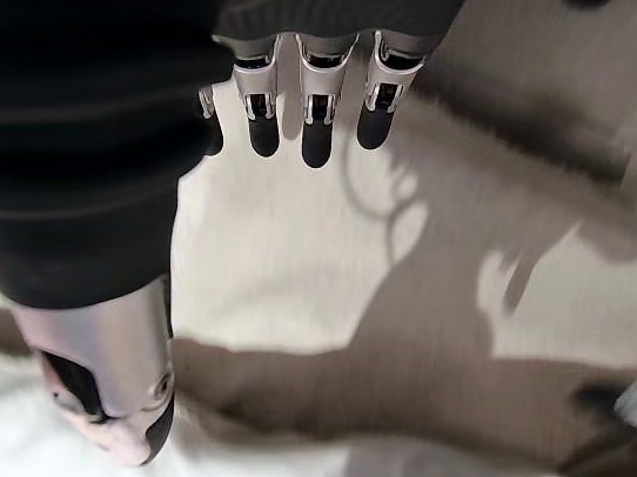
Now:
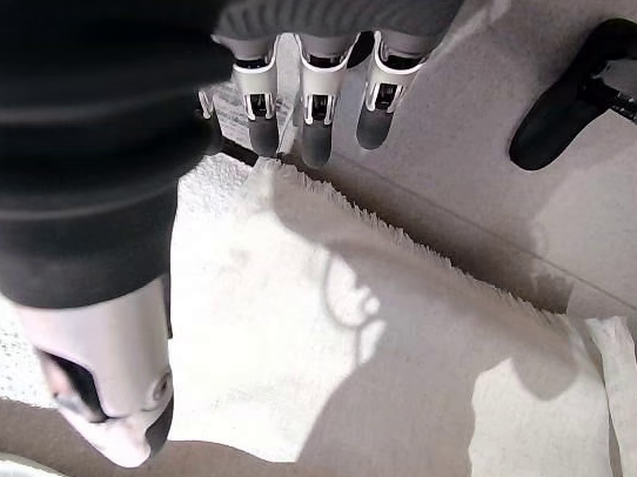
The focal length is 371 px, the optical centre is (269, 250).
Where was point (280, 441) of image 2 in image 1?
[319, 329]
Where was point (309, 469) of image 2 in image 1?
[352, 357]
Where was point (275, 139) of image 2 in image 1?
on the gripper
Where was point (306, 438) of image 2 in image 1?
[345, 327]
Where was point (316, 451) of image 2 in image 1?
[357, 339]
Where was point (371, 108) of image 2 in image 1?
on the gripper
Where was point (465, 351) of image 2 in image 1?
[515, 227]
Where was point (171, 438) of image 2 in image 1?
[203, 335]
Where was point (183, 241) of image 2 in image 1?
hidden
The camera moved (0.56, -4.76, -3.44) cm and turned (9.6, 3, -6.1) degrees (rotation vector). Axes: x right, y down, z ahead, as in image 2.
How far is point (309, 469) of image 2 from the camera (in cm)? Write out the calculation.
Same point in image 1: (352, 357)
Lens distortion: small
Without the rotation = (352, 357) rotated by (-9.6, -3, 6.1) degrees = (321, 435)
Disparity in y = 435 − 469 = -34 px
Pixels from centre = 435 − 250 = 185 px
Depth = (focal length × move down − pixels from centre × move ahead) / disparity = (371 × (-4.76) − 185 × (-3.44)) / (-34) = (-1765.96 − (-636.4)) / (-34) = -1129.56 / (-34) = 33.2 cm
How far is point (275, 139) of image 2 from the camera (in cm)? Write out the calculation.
Same point in image 1: it moves with the camera, so can't triangulate
Depth by eye ≈ 18.1 cm
